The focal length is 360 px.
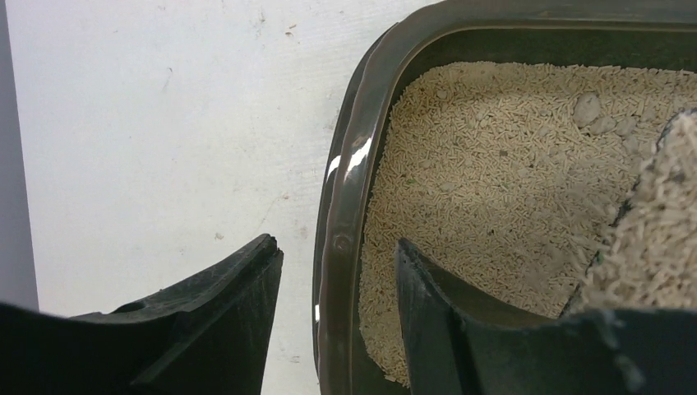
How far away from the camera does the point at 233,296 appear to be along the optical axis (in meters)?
0.10

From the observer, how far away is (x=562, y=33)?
159mm

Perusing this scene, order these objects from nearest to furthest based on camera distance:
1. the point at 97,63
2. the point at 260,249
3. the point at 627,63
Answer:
the point at 260,249 < the point at 627,63 < the point at 97,63

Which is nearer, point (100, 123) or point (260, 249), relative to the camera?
point (260, 249)

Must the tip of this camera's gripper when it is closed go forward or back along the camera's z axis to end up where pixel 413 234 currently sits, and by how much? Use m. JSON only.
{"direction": "forward", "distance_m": 0.096}

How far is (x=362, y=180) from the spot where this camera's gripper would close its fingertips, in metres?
0.03

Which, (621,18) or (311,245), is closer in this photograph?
(621,18)

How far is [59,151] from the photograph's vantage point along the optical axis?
1.156 ft

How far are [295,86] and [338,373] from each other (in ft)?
0.69

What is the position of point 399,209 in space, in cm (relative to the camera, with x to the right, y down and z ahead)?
(3.7, 0.5, 24.8)

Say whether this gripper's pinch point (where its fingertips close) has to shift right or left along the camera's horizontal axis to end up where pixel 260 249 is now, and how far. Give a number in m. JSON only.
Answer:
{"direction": "left", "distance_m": 0.024}

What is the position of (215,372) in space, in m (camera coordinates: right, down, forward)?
(-0.031, 0.040, 0.083)

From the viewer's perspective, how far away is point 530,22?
148mm

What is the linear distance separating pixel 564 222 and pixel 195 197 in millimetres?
283

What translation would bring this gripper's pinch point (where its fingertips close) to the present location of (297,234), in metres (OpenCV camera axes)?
(-0.034, 0.009, 0.134)

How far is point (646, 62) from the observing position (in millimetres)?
195

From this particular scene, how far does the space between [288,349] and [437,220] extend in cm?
16.0

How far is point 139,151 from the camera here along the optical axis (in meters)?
0.33

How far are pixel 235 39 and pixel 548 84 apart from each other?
0.783 feet

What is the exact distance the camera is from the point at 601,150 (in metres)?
0.21

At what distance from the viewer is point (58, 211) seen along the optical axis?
1.165 ft

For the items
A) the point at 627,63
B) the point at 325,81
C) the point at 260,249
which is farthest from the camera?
the point at 325,81

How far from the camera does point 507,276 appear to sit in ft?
0.76

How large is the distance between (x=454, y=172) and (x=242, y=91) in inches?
7.17

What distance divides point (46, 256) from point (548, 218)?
1.510ft

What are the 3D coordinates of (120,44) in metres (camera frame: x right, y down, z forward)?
(-0.210, -0.147, 0.327)

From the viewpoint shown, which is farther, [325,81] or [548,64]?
[325,81]
